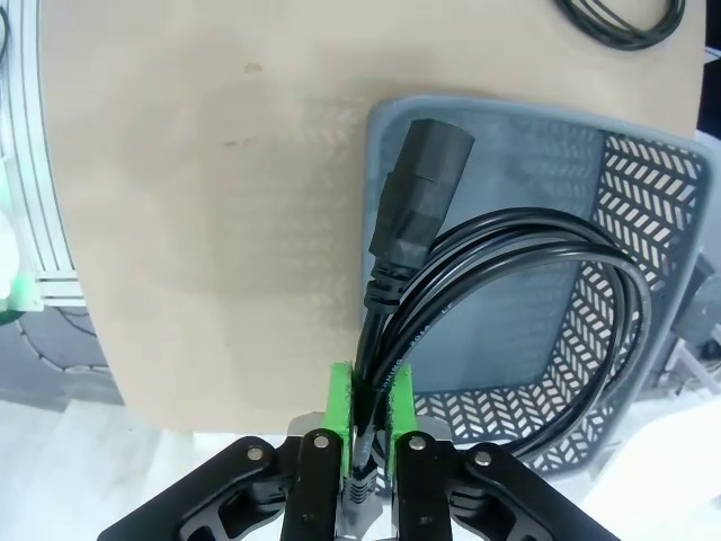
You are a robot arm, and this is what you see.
How far does the camera sit from the surface at <664, 517>?
[A] 0.575 m
[B] 1.101 m
[C] 2.106 m
[D] 4.029 m
Answer:
A
How far does the camera sit from the surface at <288, 50>?
[A] 0.250 m
[B] 0.544 m
Answer:
A
How far does the camera sit from the surface at <124, 267>?
[A] 3.046 m
[B] 0.682 m
[C] 0.323 m
[D] 1.442 m
Answer:
C
How far does the camera sit from the surface at <187, 139>?
[A] 0.276 m
[B] 0.555 m
[C] 0.068 m
[D] 0.137 m
Answer:
A
